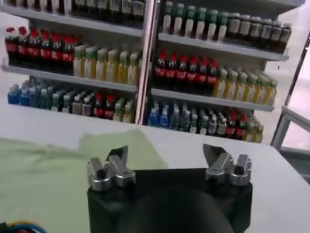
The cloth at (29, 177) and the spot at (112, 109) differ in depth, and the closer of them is the cloth at (29, 177).
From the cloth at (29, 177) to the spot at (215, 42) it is 1.29 m.
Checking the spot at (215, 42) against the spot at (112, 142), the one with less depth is the spot at (112, 142).
